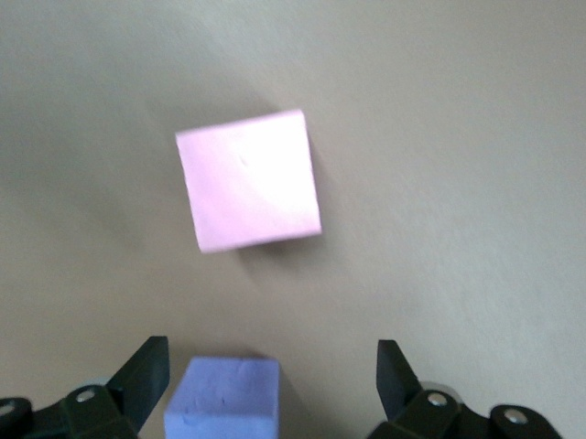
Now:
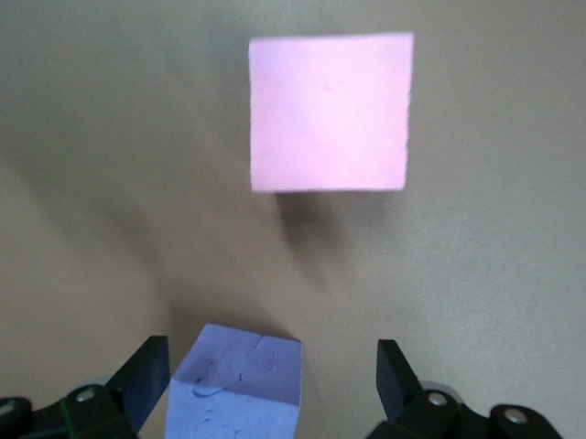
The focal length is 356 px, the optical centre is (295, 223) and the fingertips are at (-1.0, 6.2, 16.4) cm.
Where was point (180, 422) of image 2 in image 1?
out of view
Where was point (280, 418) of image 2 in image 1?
[260, 433]
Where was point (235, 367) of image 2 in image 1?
[219, 393]
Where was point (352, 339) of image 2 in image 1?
[320, 353]
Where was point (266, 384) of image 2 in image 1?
[247, 403]
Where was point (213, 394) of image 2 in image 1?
[201, 420]
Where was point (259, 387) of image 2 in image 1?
[240, 407]
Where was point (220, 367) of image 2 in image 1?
[205, 395]
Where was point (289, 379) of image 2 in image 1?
[267, 396]
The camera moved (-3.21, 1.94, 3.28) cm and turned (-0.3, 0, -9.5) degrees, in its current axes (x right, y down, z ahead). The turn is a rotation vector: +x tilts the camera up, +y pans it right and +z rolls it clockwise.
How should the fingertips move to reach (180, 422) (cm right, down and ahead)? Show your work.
Match in image 1: out of view, so can't triangulate
Depth ≈ 16.8 cm
Right of the camera = (x - centre x) · depth / focal length = (180 - 295) · 16.8 / 356 = -5.4 cm
Down from the camera = (y - centre y) · depth / focal length = (422 - 223) · 16.8 / 356 = 9.4 cm
From the fingertips = (right, down, depth) - fingertips = (-5.4, 9.4, 16.8) - (-1.0, 6.2, 16.4) = (-4.4, 3.2, 0.4) cm
Would the fingertips close on that exact spot? no
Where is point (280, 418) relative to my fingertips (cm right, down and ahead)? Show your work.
Match in image 1: (260, 433)
Lens distortion: small
Corrected for the turn = (260, 433) rotated by (0.3, 0, 9.5) degrees = (226, 422)
Parallax in x = 226 - 280 = -54 px
Pixels from centre = 226 - 295 = -69 px
Depth = (focal length · move right - pixels from centre · move ahead) / parallax = (356 · (-3.21) - (-69) · 3.28) / (-54) = (-1142.76 - (-226.32)) / (-54) = -916.44 / (-54) = 17.0 cm
Right of the camera = (x - centre x) · depth / focal length = (280 - 295) · 17.0 / 356 = -0.7 cm
Down from the camera = (y - centre y) · depth / focal length = (418 - 223) · 17.0 / 356 = 9.3 cm
From the fingertips = (right, down, depth) - fingertips = (-0.7, 9.3, 17.0) - (-1.0, 6.2, 16.4) = (0.3, 3.1, 0.6) cm
Would the fingertips close on that exact spot? no
